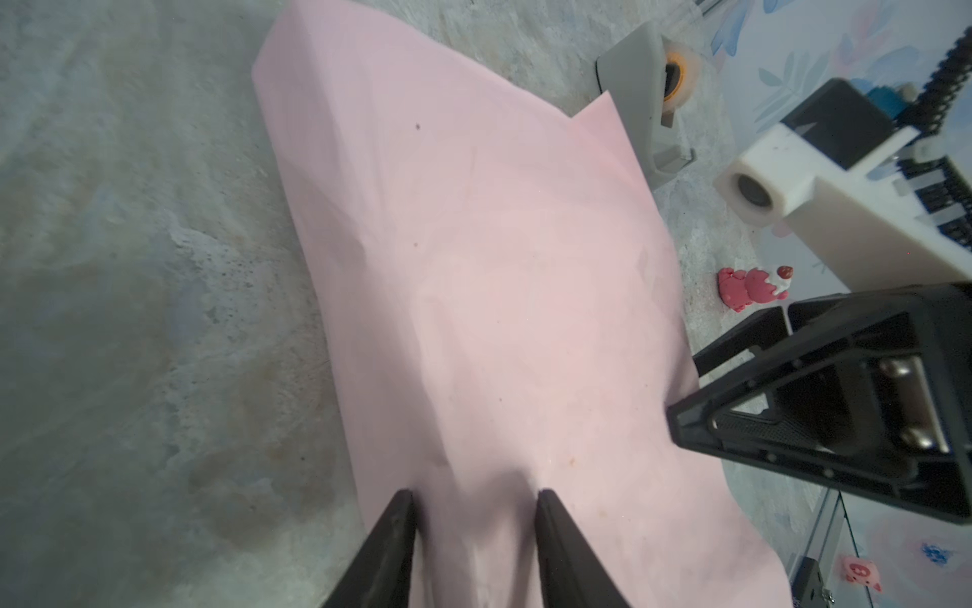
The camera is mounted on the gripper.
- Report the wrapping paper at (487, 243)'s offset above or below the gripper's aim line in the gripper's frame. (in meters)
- 0.058m up
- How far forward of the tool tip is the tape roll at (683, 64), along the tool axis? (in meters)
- 0.262m
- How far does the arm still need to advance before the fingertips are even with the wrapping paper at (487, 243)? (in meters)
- 0.038m
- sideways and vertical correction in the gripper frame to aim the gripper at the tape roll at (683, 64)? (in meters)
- 0.163m to the right, 0.128m up
